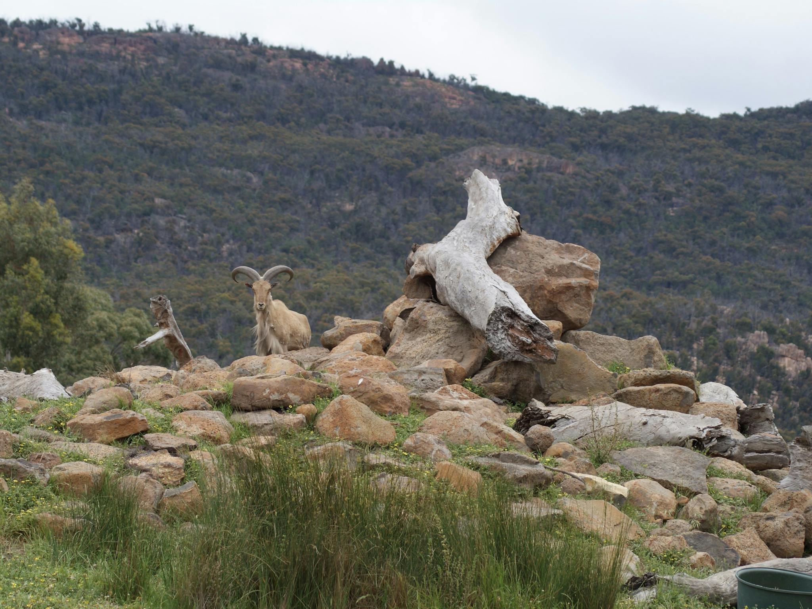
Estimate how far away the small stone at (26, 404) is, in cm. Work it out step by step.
Opposite edges: (15, 402), (38, 408)
Actual size: about 22.8 cm
Apparent size = sqrt((38 - 15)^2 + (408 - 402)^2) = 24 px
Focal length: about 1620 px
Depth = focal length * actual size / apparent size = 1620 * 22.8 / 24 = 1539.0 cm
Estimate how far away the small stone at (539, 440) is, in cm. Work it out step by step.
Opposite edges: (549, 427), (530, 448)
Actual size: about 26.5 cm
Apparent size = sqrt((549 - 530)^2 + (448 - 427)^2) = 28 px
Depth = focal length * actual size / apparent size = 1620 * 26.5 / 28 = 1533.2 cm
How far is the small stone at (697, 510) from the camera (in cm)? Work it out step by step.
Opposite edges: (679, 513), (718, 513)
Actual size: about 29.9 cm
Apparent size = 718 - 679 = 39 px
Depth = focal length * actual size / apparent size = 1620 * 29.9 / 39 = 1242.0 cm
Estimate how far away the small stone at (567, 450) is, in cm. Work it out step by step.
Opposite edges: (546, 450), (586, 456)
Actual size: about 35.8 cm
Apparent size = sqrt((586 - 546)^2 + (456 - 450)^2) = 40 px
Depth = focal length * actual size / apparent size = 1620 * 35.8 / 40 = 1449.9 cm
